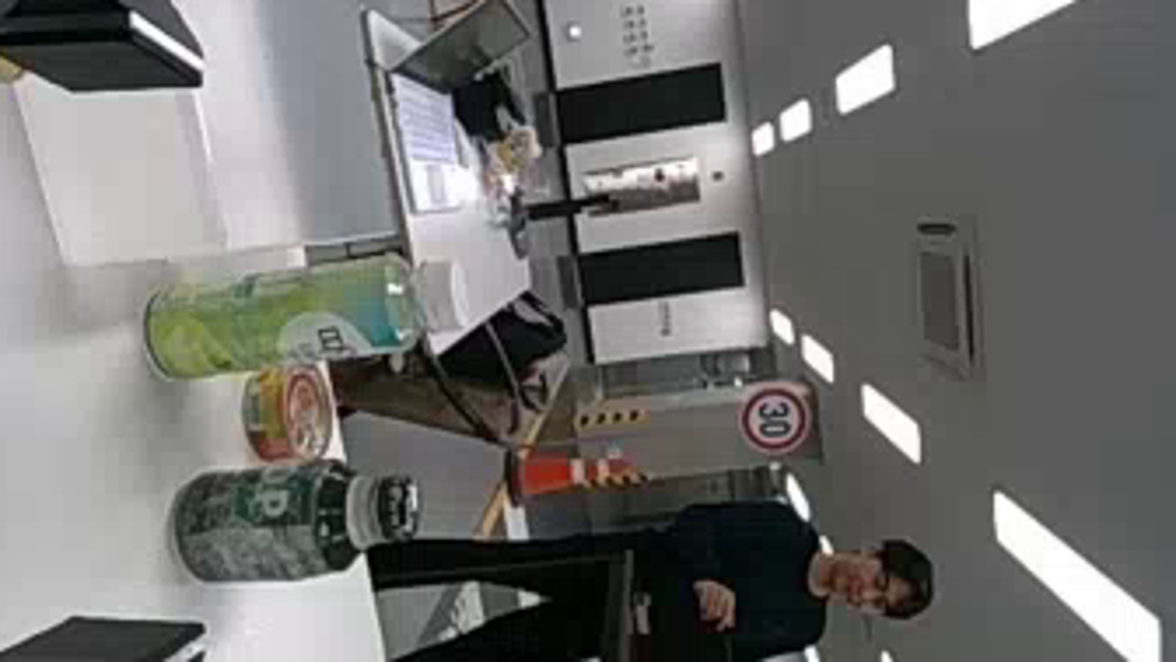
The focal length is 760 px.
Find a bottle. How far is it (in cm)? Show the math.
Position in the image: (355, 309)
Opposite edges: (149, 338), (464, 294)
Size in the image = √((464 − 149)² + (338 − 294)²) = 318 px
Real size ≈ 18.1 cm
Distance from the camera = focal length × real size ÷ size in the image = 760 × 18.1 ÷ 318 = 43.3 cm
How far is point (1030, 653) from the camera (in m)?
3.629
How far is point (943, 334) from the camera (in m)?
4.304
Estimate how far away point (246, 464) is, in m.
0.516
